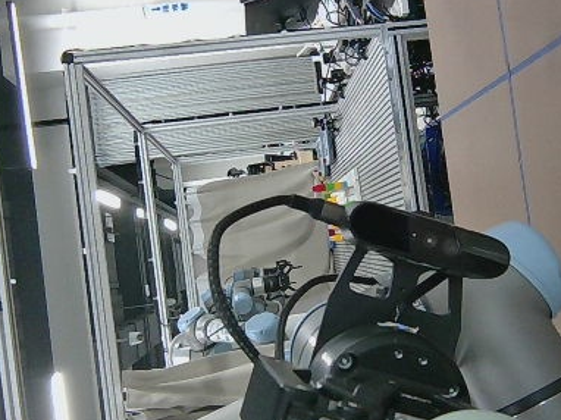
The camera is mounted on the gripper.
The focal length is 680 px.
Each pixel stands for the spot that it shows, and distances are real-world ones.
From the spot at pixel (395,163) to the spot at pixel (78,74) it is 98 cm.
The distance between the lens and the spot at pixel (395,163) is 210 cm.
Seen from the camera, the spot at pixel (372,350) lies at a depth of 33 cm.
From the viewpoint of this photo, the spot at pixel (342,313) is 36 cm away.
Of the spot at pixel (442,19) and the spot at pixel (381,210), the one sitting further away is the spot at pixel (442,19).
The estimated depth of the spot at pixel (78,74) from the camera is 204 cm.
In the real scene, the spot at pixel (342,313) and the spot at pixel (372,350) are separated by 3 cm, point to point.
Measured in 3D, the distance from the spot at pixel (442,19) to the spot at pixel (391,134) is 79 cm.
